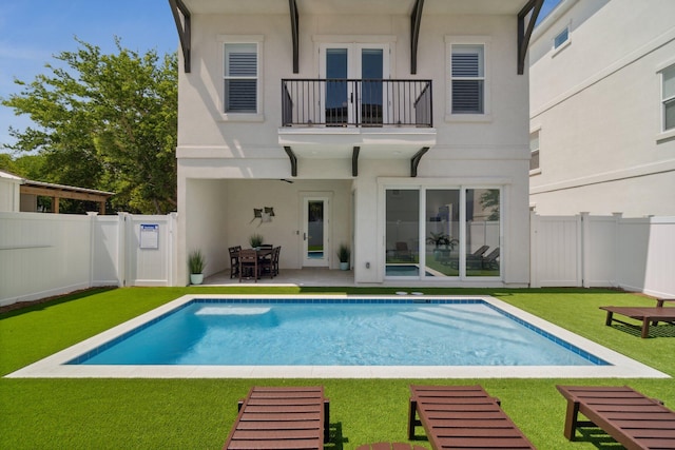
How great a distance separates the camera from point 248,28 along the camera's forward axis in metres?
9.98

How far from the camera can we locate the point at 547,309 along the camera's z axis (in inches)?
301

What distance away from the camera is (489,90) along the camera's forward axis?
32.9ft

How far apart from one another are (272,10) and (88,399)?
10.0 metres

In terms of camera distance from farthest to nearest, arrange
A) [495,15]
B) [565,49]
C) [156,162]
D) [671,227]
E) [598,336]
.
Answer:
[156,162] > [565,49] > [495,15] > [671,227] > [598,336]

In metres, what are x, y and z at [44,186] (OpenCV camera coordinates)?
(-12.06, -1.61, 14.26)

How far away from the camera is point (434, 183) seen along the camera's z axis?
33.1ft

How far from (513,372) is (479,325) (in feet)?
8.99

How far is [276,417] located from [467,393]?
1704mm

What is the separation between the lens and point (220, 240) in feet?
43.7

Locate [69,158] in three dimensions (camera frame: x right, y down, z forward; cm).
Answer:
(-1598, -396, 2061)

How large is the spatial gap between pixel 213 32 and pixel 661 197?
1351 centimetres

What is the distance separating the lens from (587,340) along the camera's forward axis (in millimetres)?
5520

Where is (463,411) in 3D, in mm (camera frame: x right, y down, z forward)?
(1023, 1516, 2811)

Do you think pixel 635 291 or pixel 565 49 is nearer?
pixel 635 291

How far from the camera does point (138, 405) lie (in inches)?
139

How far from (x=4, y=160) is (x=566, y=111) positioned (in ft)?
133

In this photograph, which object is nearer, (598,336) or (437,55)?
(598,336)

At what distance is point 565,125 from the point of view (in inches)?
542

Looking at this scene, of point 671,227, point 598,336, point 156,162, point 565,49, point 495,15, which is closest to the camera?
point 598,336

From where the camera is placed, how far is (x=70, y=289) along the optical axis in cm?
920

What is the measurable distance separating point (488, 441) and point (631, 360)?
12.4 feet

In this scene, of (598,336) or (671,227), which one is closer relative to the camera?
(598,336)
